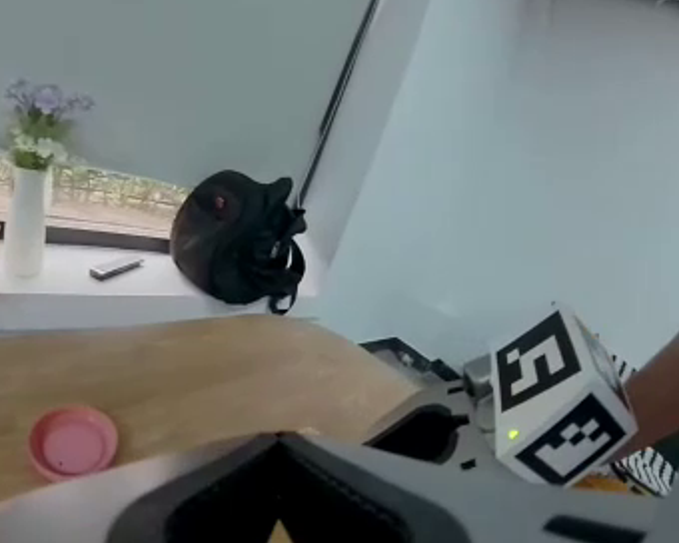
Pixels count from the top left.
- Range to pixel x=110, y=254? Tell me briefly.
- Along the camera's viewing axis, pixel x=110, y=254 is 70.2 cm out.
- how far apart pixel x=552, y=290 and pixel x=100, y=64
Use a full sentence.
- Taking depth into account, pixel x=552, y=290 and pixel x=100, y=64 are 204.2 cm apart.
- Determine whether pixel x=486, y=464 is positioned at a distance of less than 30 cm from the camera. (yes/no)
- Yes
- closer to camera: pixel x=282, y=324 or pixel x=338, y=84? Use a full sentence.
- When pixel x=282, y=324 and pixel x=338, y=84 are compared by distance to the camera, the closer is pixel x=282, y=324.
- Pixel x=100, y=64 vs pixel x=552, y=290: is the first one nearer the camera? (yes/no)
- Yes
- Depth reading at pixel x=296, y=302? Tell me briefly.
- The camera sees pixel x=296, y=302 at a depth of 104.3 cm.
